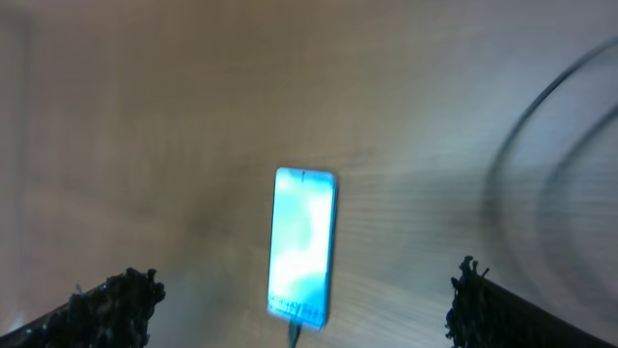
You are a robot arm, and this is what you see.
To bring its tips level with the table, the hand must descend 8.9 inches.
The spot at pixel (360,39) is 0.0 inches above the table.
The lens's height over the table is 12.2 inches.
